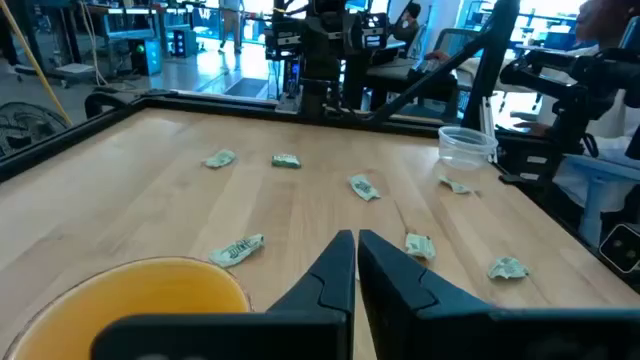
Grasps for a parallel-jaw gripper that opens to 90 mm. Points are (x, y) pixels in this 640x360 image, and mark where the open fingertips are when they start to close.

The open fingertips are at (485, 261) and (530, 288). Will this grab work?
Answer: Yes

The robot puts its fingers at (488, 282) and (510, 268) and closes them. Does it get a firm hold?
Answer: No

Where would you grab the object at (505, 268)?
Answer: [[489, 257], [523, 288]]

